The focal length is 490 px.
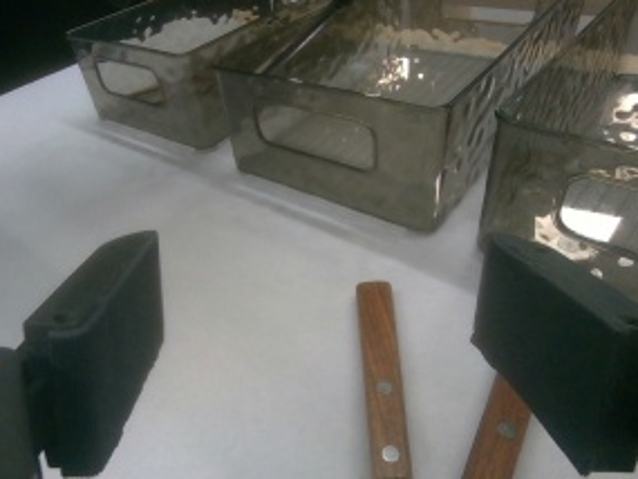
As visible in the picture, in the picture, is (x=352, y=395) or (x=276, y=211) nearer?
(x=352, y=395)

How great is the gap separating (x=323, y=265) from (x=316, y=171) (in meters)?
0.063

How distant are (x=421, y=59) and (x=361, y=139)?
0.159 metres

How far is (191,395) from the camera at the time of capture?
0.681 feet

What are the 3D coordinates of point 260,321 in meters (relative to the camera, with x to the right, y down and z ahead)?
(-0.029, 0.040, 0.237)

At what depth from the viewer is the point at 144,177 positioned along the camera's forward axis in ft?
1.137

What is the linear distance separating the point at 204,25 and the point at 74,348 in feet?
1.680

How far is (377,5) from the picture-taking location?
43.2 centimetres

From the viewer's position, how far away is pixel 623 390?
7.3 centimetres

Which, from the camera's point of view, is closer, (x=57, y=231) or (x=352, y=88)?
(x=57, y=231)

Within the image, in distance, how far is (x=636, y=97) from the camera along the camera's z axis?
376 mm

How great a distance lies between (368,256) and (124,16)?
0.334 m

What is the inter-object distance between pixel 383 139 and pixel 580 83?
0.150m

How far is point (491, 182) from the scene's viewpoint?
0.231 metres

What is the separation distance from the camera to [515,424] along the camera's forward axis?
180 mm

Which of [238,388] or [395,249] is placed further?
[395,249]

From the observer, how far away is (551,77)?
0.255 m

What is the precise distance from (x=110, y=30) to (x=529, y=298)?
442 mm

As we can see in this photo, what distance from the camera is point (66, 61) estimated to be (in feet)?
1.887

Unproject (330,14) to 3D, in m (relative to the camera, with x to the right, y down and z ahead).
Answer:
(0.008, -0.177, 0.380)

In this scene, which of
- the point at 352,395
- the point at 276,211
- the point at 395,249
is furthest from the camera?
the point at 276,211

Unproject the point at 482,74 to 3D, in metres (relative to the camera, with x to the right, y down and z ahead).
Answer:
(0.081, -0.082, 0.249)

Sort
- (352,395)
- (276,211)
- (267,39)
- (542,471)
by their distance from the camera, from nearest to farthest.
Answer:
(542,471), (352,395), (276,211), (267,39)
